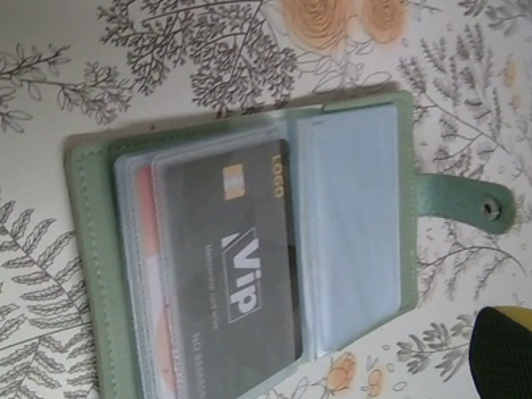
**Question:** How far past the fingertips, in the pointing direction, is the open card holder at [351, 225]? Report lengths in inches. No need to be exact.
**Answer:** 4

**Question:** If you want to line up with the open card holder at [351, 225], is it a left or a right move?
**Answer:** right

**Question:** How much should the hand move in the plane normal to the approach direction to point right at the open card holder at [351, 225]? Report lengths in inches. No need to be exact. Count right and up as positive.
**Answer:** (2, -2)

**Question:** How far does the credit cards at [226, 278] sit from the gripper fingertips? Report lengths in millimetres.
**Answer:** 77

